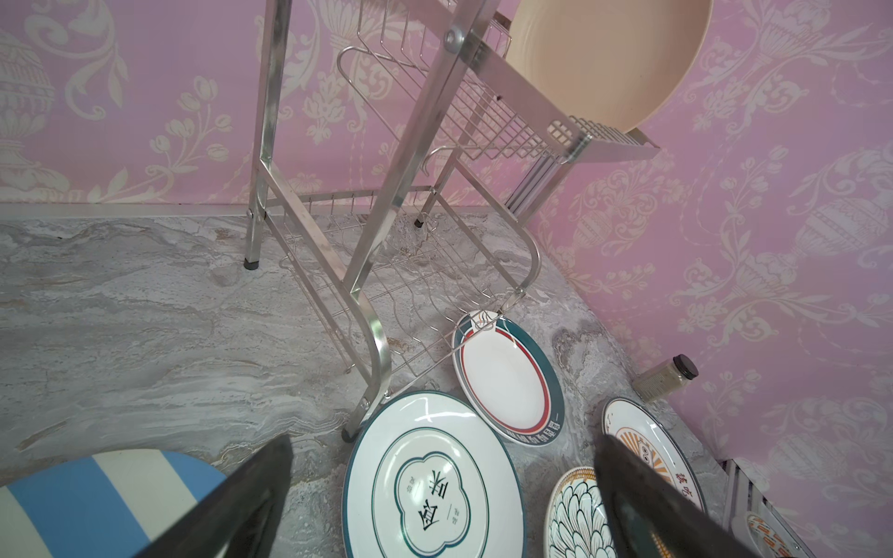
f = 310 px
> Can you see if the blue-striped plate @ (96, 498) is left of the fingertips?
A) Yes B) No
A
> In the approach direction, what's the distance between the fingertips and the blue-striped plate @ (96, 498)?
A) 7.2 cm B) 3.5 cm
A
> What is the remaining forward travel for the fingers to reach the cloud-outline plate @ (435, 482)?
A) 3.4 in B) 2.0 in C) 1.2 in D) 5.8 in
D
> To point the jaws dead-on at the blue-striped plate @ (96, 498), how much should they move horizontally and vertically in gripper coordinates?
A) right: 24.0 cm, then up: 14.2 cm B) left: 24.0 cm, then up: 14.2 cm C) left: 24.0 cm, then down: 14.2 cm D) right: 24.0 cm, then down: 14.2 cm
C
